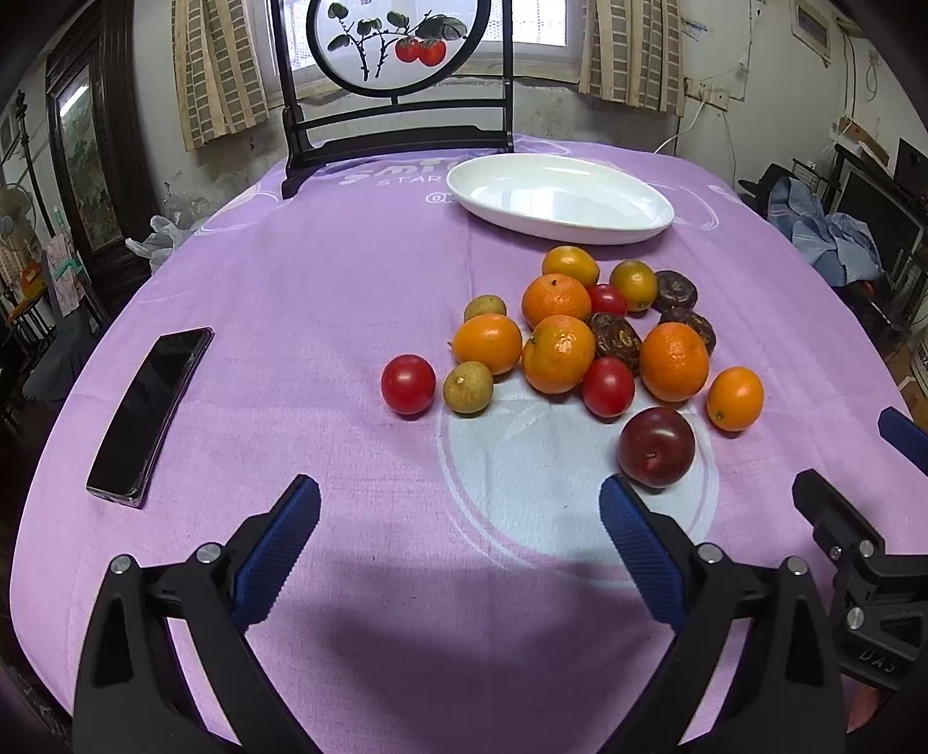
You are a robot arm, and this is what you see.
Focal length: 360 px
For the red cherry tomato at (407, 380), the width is twenty-eight millimetres.
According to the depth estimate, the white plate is three hundred seventy-two millimetres from the camera.
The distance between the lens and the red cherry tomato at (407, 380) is one hundred seventy-seven millimetres.
